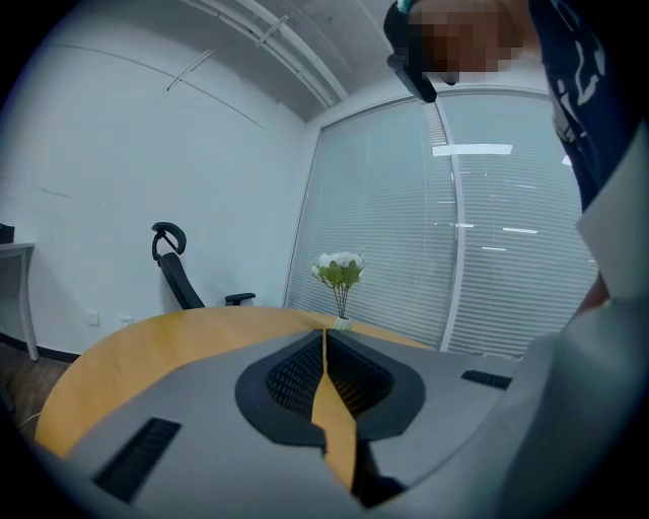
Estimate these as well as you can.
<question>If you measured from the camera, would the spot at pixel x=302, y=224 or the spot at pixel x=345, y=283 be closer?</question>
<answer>The spot at pixel x=345, y=283.</answer>
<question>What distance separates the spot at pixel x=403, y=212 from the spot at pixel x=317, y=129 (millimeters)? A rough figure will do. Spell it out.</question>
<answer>One thousand three hundred four millimetres.</answer>
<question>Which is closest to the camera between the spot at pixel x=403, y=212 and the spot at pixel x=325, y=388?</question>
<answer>The spot at pixel x=325, y=388.</answer>
